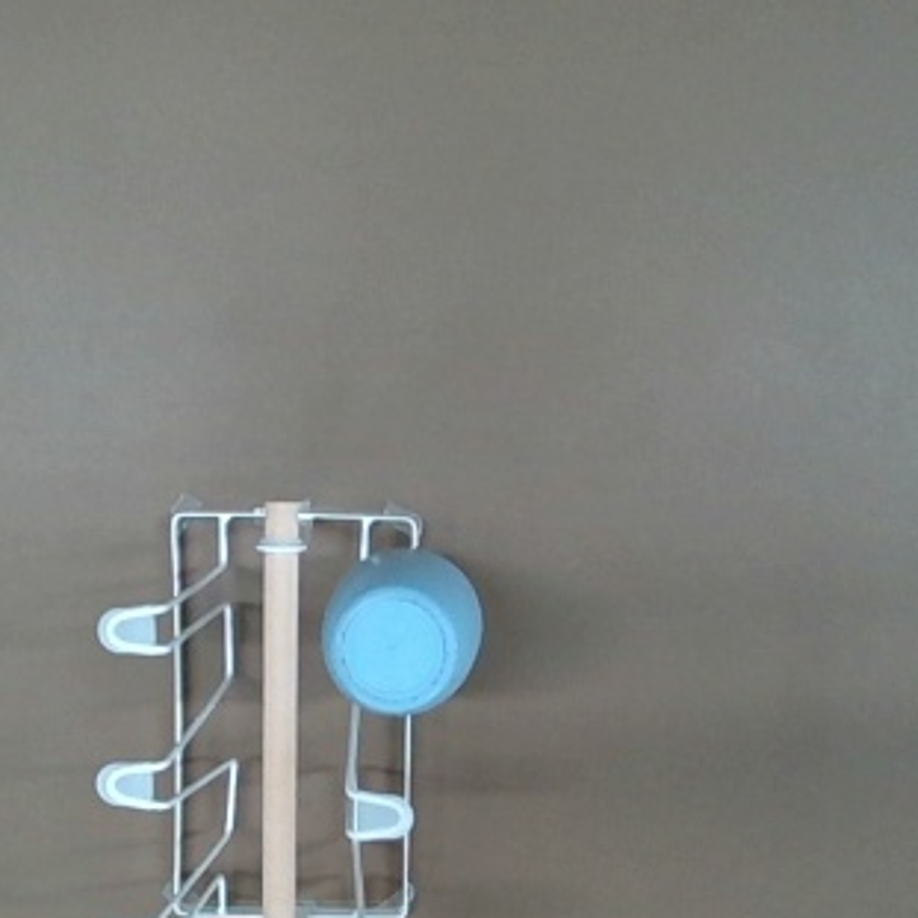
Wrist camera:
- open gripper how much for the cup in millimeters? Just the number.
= 70
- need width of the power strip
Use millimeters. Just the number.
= power strip not found
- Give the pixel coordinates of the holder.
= [143, 777]
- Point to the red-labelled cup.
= no red-labelled cup in this image
